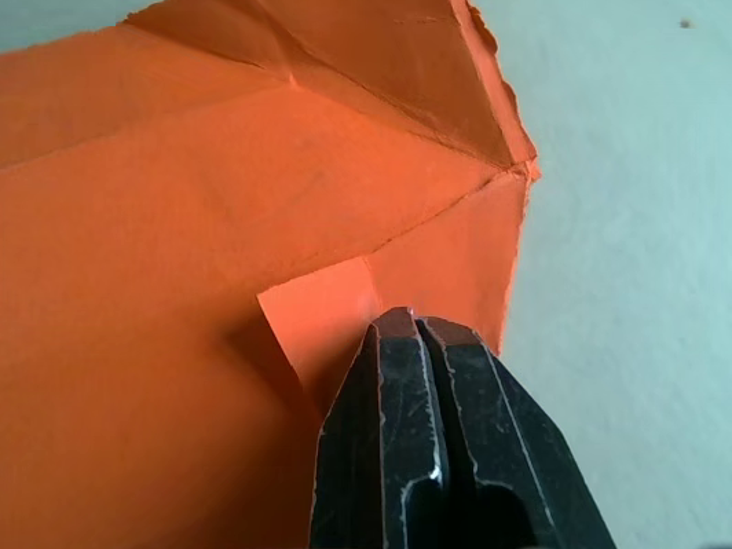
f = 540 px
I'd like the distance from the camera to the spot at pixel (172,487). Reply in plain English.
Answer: From where the picture was taken, the spot at pixel (172,487) is about 89 mm away.
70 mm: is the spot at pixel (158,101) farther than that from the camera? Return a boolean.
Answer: true
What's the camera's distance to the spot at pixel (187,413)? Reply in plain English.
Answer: The range from the camera to the spot at pixel (187,413) is 96 mm.
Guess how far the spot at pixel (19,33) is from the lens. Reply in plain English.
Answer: The spot at pixel (19,33) appears at a camera distance of 151 mm.
